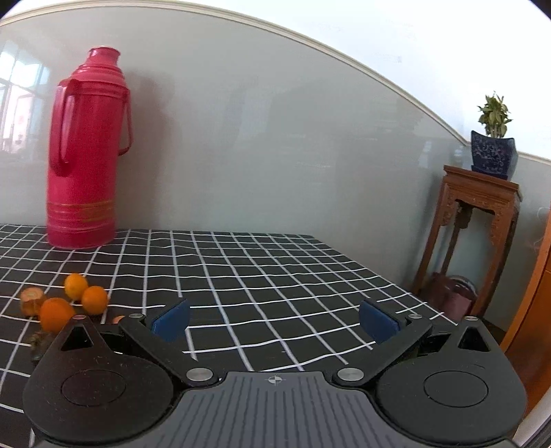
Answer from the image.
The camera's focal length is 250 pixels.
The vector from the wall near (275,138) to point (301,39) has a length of 0.30 metres.
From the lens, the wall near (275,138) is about 0.60 metres away.
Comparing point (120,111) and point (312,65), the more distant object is point (312,65).
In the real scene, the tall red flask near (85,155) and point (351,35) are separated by 0.79 metres, point to point.
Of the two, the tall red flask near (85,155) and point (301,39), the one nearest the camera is the tall red flask near (85,155).
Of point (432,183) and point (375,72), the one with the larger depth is point (432,183).
